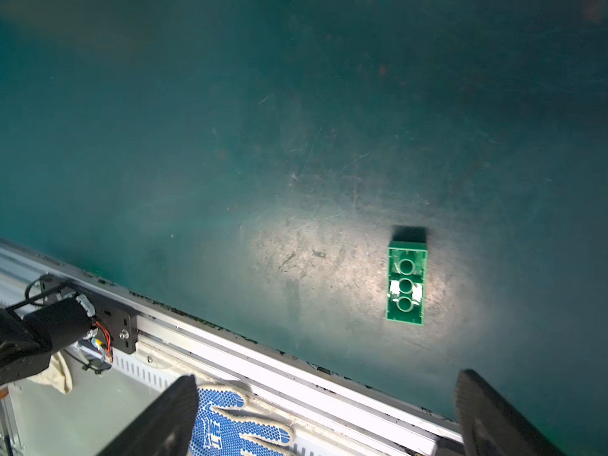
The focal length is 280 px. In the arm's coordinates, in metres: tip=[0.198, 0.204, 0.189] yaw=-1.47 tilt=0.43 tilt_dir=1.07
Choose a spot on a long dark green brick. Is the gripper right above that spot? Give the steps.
Long dark green brick: at (407, 280)
Where the gripper would land: (381, 244)
Offset right in the picture ~ 0.026 m
Offset up in the picture ~ -0.024 m
Picture right, in the arm's axes = (cos(yaw), sin(yaw)) = (cos(-1.47), sin(-1.47)) = (0.101, -0.995)
Picture up, in the arm's axes = (-sin(yaw), cos(yaw)) = (0.995, 0.101)
Move = offset right * picture right + offset up * picture up = 0.026 * (0.101, -0.995) + (-0.024) * (0.995, 0.101) = (-0.021, -0.028) m
New position = tip + move = (0.198, 0.204) + (-0.021, -0.028) = (0.177, 0.176) m
Distance to move = sqrt((-0.021)**2 + (-0.028)**2) = 0.035 m
Lined up (within 0.02 m)? 0.035 >= 0.02, so no
